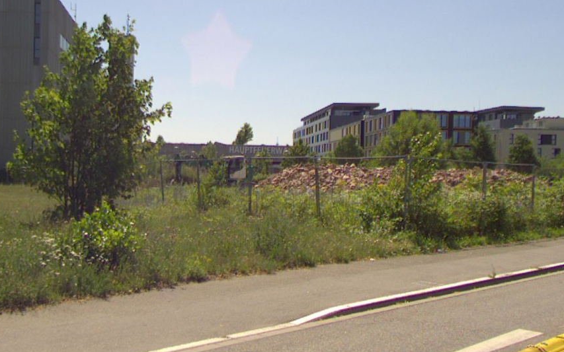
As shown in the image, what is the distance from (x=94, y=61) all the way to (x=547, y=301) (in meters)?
11.2

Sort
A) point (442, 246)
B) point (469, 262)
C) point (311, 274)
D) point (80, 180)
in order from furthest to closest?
point (80, 180) > point (442, 246) > point (469, 262) > point (311, 274)

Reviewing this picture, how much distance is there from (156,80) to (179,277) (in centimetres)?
884

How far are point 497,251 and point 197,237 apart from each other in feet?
21.0

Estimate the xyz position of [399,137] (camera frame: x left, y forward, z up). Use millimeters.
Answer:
(-12266, 74273, 3960)

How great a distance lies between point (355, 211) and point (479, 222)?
2.96 metres

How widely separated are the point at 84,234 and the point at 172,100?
26.2ft

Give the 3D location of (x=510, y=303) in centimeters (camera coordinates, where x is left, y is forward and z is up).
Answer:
(-283, 897, -156)

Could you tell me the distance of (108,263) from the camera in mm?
8481

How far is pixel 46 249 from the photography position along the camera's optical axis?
803 centimetres

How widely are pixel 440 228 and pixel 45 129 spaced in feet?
31.0

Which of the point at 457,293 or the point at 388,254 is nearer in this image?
the point at 457,293

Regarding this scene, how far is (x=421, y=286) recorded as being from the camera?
31.6ft

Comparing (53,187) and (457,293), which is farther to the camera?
(53,187)

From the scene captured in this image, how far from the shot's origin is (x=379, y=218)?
1560cm

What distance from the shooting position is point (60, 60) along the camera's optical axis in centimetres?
1622

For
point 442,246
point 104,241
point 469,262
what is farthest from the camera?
point 442,246

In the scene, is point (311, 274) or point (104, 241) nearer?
point (104, 241)

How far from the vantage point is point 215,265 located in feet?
32.1

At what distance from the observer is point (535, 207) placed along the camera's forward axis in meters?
20.2

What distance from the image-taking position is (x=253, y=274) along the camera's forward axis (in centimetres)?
989

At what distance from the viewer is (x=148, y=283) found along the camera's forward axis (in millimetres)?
8434

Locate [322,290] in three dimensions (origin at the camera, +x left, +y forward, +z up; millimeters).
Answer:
(-500, 8859, -1459)
